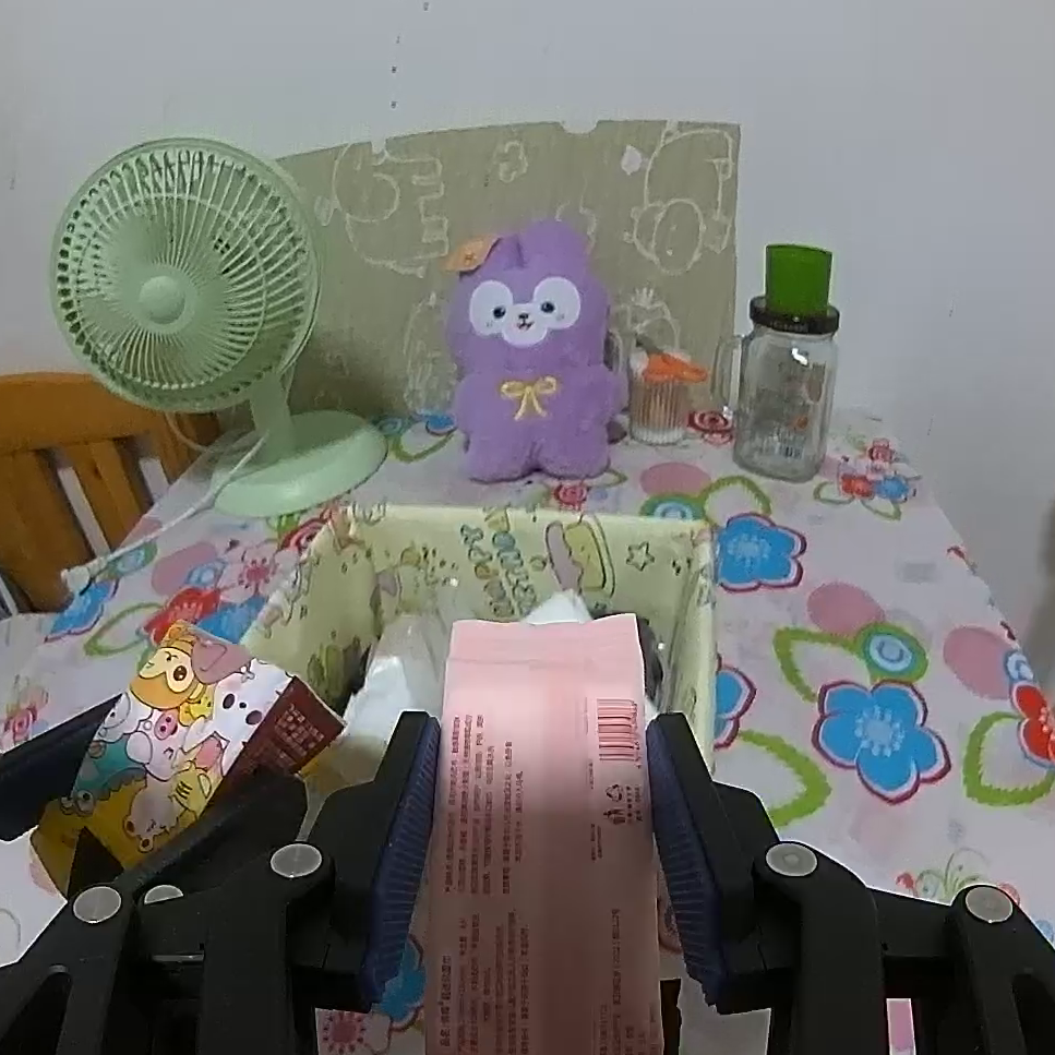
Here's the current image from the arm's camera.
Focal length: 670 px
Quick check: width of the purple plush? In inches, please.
Roughly 4.9 inches.
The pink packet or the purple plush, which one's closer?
It's the pink packet.
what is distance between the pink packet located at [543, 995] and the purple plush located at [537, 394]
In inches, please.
The distance is about 18.4 inches.
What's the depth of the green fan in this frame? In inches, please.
14.6 inches from the camera.
